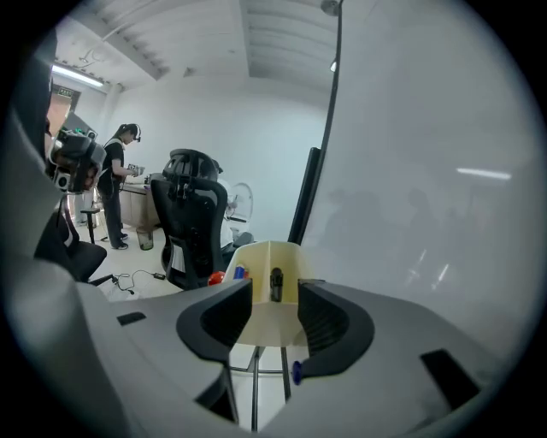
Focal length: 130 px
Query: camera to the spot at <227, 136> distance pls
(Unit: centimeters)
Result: Roughly 165.8 cm.
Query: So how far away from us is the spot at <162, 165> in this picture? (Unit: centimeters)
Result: Roughly 167.7 cm from the viewpoint.
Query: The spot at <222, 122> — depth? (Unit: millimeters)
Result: Around 1604 mm.
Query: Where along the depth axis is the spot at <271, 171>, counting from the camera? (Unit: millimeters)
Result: Roughly 1805 mm from the viewpoint.
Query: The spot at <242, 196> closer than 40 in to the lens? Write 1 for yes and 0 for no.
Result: 0
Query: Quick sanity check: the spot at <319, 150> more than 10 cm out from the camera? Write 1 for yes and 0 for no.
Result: 1
